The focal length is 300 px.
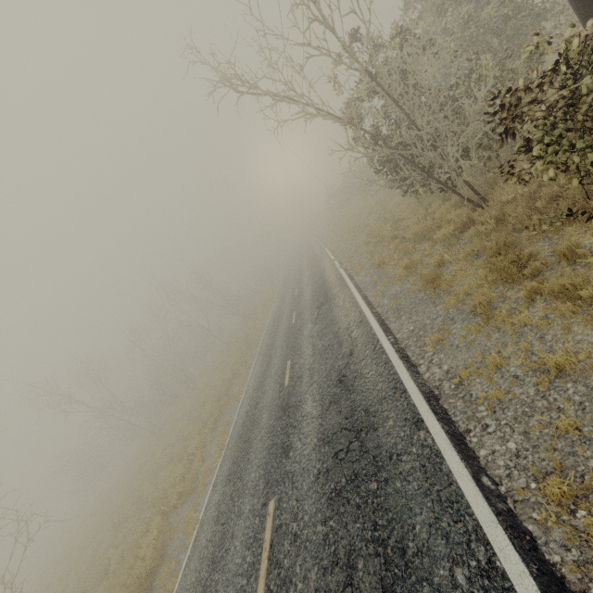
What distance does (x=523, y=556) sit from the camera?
2637 mm

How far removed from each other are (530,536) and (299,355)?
28.0 feet

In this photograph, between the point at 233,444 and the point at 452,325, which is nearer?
the point at 452,325

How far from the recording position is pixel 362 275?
12.6 metres

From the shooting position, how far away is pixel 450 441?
395cm

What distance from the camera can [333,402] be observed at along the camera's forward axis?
6.83 metres

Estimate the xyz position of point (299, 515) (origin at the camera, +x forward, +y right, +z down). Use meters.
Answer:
(5.06, 0.06, 3.74)

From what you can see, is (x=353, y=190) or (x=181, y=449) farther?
(x=353, y=190)

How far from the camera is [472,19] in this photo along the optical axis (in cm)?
972

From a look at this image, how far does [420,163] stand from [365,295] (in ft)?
16.4

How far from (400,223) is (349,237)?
7.21 metres

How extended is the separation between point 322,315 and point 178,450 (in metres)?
11.4

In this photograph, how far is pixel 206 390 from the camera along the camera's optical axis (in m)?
23.0

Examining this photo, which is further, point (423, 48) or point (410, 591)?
point (423, 48)

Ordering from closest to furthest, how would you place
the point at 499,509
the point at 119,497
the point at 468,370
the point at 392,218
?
the point at 499,509 < the point at 468,370 < the point at 392,218 < the point at 119,497

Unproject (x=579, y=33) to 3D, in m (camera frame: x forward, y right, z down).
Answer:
(4.02, 3.84, -3.56)

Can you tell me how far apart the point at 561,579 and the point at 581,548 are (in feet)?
0.99

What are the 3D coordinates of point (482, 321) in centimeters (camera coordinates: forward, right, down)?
(505, 316, 43)

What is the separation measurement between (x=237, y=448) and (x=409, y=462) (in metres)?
7.00

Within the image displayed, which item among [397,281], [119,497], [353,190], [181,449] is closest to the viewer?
[397,281]
